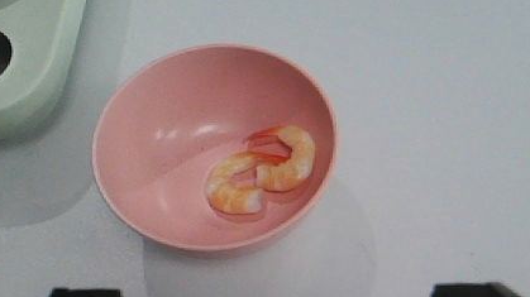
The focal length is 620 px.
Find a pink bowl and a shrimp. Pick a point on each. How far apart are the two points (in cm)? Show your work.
Pink bowl: pixel (185, 114), depth ≈ 38.6 cm
Shrimp: pixel (277, 177), depth ≈ 36.5 cm
Difference across the image ≈ 6.9 cm
Depth difference = 38.6 - 36.5 = 2.1 cm
Total distance = sqrt(difference across the image^2 + depth difference^2) = sqrt(6.9^2 + 2.1^2) = 7.2 cm
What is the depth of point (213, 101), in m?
0.388
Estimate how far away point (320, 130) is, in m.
0.358
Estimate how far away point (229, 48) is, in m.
0.371
